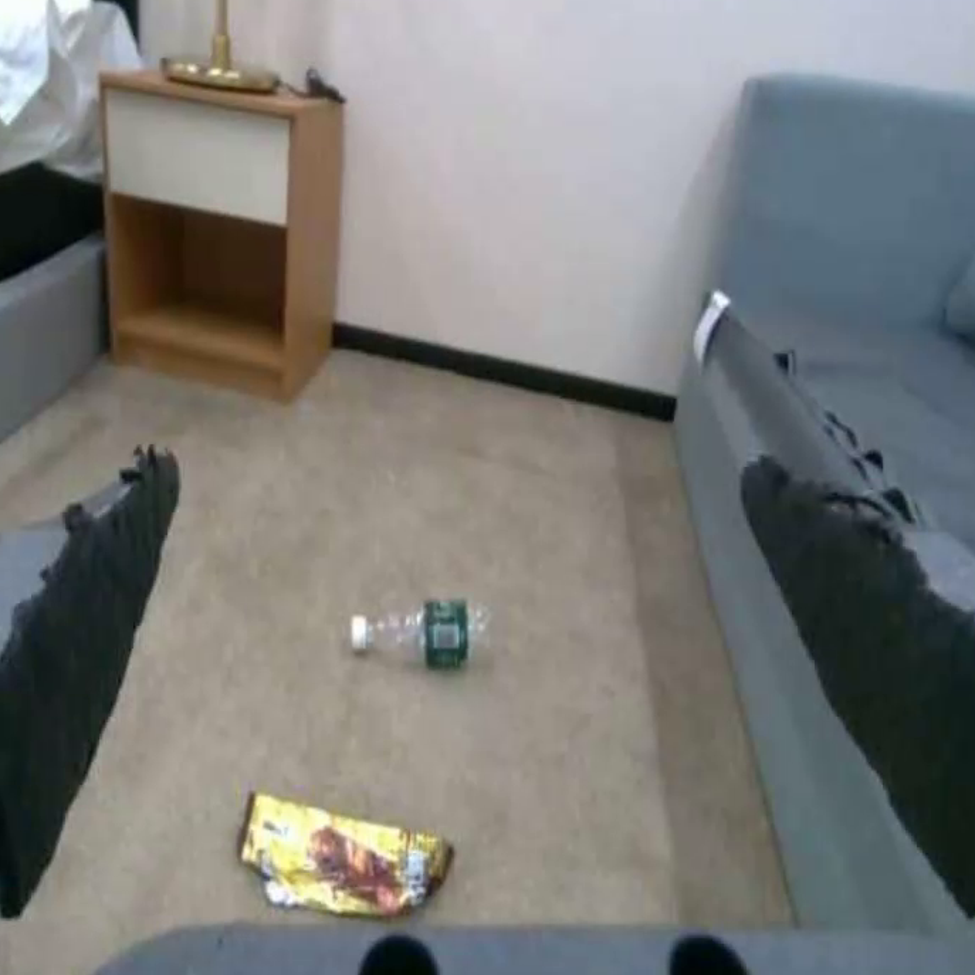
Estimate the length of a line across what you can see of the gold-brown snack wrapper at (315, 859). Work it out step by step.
Actual span: about 18.9 cm
Endpoints: (240, 841), (436, 888)
Span in pixels = sqrt((436 - 240)^2 + (888 - 841)^2) = 202 px
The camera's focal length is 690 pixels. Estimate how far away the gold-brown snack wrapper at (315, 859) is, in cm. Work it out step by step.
Distance from the camera = focal length * actual span / span in pixels = 690 * 18.9 / 202 = 64.6 cm
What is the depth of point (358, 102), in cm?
155.3
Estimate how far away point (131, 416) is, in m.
1.309
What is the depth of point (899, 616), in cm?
8.6
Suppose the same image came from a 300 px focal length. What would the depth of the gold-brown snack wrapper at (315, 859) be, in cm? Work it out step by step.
Distance from the camera = focal length * actual span / span in pixels = 300 * 18.9 / 202 = 28.1 cm
